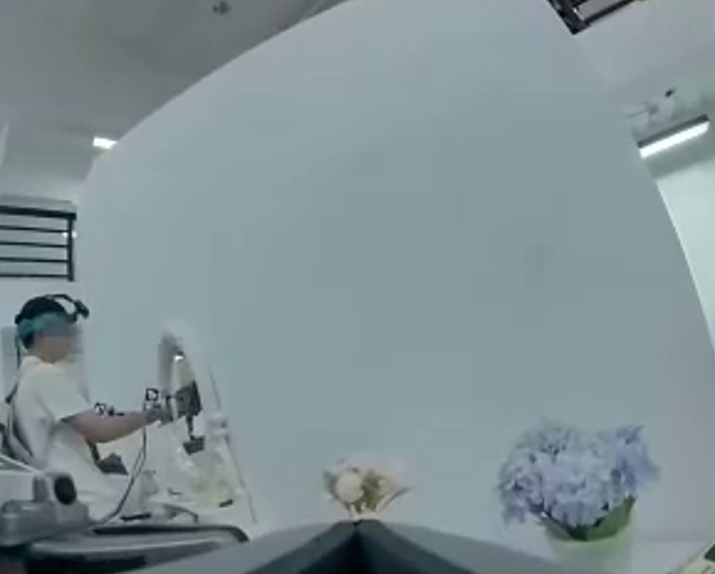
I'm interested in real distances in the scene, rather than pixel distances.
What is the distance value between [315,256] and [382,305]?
0.916 feet

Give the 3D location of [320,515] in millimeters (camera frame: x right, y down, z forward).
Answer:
(-114, 688, 989)

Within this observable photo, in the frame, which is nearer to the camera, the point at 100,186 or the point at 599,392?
the point at 599,392

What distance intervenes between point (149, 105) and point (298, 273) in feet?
15.267

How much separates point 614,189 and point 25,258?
4676 millimetres

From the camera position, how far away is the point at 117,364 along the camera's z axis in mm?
2303

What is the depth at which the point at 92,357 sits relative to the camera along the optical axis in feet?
9.287

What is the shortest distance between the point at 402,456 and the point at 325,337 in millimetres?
385

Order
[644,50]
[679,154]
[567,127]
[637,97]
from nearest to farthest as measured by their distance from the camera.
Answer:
1. [567,127]
2. [644,50]
3. [637,97]
4. [679,154]

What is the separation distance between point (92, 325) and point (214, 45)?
12.479 feet

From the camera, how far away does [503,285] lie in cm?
72.1

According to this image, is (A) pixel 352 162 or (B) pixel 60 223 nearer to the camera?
(A) pixel 352 162

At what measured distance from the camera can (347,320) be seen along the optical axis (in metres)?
0.975

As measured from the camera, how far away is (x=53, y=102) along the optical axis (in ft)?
11.550

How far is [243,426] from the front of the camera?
4.137 feet

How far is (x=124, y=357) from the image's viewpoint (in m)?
2.192

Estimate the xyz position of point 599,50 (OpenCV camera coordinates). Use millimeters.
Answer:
(1475, -1503, 1902)

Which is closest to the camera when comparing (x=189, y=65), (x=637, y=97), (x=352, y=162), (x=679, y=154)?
(x=352, y=162)

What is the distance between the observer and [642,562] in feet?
1.371

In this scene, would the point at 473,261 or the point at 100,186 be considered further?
the point at 100,186

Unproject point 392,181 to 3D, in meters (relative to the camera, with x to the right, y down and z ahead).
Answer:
(0.085, -0.262, 0.916)

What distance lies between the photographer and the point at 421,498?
0.785 m

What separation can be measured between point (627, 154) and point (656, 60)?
79.79 inches
